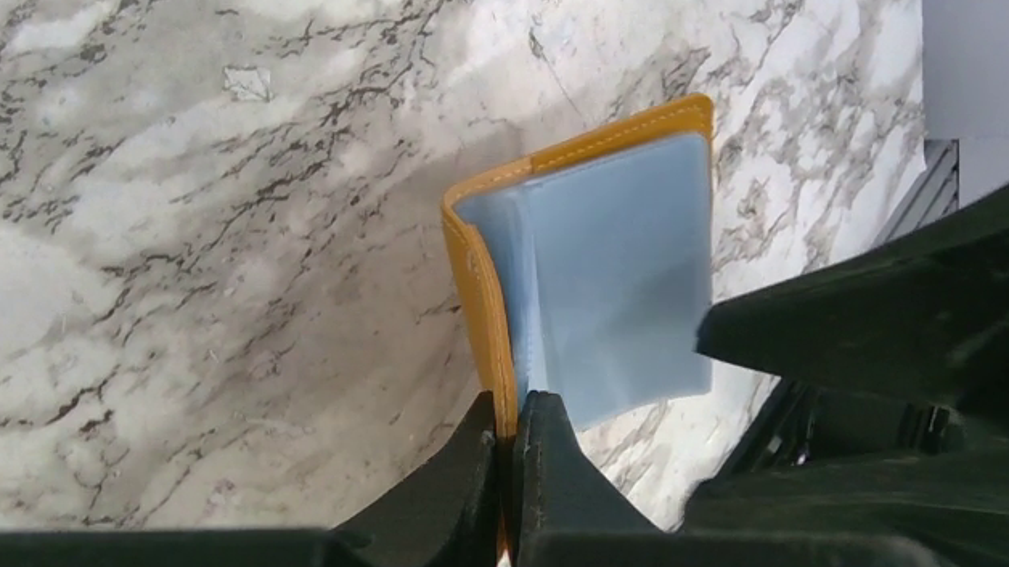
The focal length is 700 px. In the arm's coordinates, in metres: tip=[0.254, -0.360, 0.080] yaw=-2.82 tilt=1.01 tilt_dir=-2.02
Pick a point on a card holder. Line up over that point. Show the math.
Card holder: pixel (579, 224)
Where the gripper would land: (340, 351)
Offset right in the picture ≈ 0.044 m
Offset up in the picture ≈ 0.035 m
Picture right, in the arm's axes = (cos(yaw), sin(yaw)) = (cos(-2.82), sin(-2.82)) = (-0.949, -0.316)
Picture up, in the arm's axes = (-sin(yaw), cos(yaw)) = (0.316, -0.949)
Move = offset right × picture right + offset up × picture up = 0.044 × (-0.949, -0.316) + 0.035 × (0.316, -0.949) = (-0.031, -0.047) m
Goal = tip + move = (0.254, -0.360) + (-0.031, -0.047) = (0.223, -0.407) m
Length of the move = √((-0.031)² + (-0.047)²) = 0.056 m
Lined up already (within 0.02 m)? 0.056 ≥ 0.02, so no
